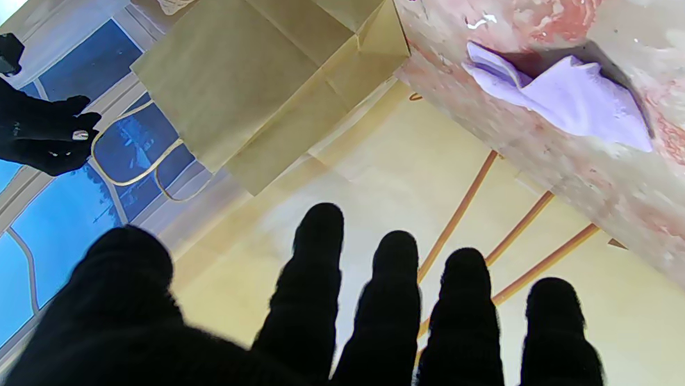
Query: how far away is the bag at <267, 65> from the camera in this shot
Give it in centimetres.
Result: 42.8 centimetres
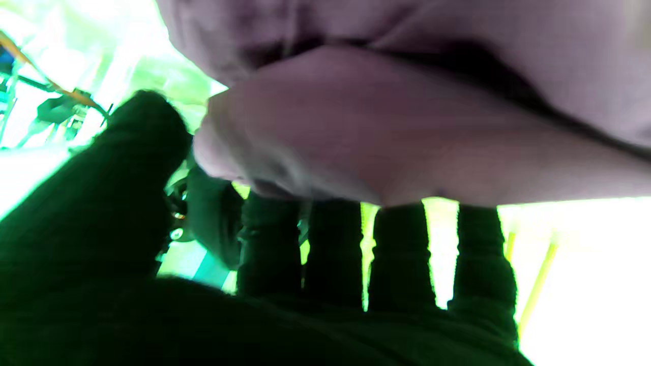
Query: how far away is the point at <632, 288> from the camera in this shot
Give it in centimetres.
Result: 39.0 centimetres
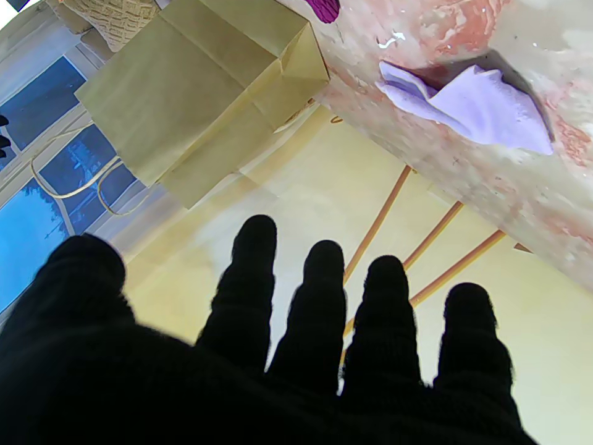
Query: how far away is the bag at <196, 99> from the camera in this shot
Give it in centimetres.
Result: 39.9 centimetres
